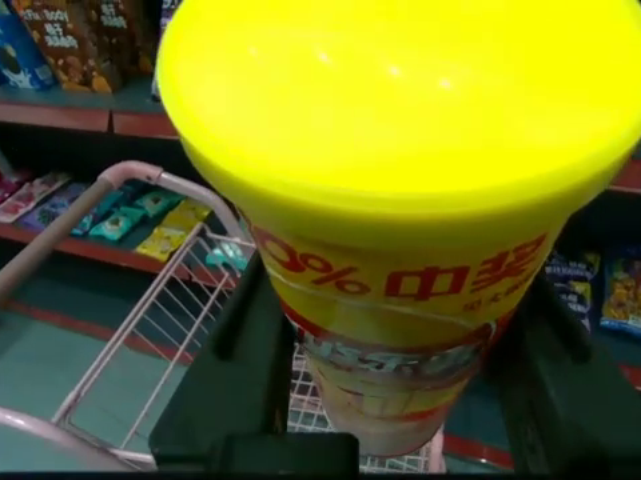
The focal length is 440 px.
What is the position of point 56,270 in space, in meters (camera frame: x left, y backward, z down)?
(1.088, -1.874, 0.126)

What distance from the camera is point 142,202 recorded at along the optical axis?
131.5 centimetres

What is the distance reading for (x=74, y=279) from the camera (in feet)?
5.971

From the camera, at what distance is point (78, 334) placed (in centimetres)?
175.6

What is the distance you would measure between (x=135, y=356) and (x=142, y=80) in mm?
1052

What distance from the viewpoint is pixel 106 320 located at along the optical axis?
1.644m

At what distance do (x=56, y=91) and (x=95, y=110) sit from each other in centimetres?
17.5

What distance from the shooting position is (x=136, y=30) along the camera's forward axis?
2.982 feet

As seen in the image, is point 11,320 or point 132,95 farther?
point 11,320

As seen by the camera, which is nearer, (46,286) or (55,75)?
(55,75)

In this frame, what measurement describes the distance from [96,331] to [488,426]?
4.576ft

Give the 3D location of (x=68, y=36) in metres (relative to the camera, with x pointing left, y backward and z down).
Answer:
(0.483, -0.877, -0.393)

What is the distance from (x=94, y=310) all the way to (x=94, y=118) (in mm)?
1029

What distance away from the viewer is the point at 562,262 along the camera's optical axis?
0.891m

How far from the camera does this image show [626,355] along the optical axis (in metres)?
0.735

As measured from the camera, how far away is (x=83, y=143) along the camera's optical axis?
4.630 ft
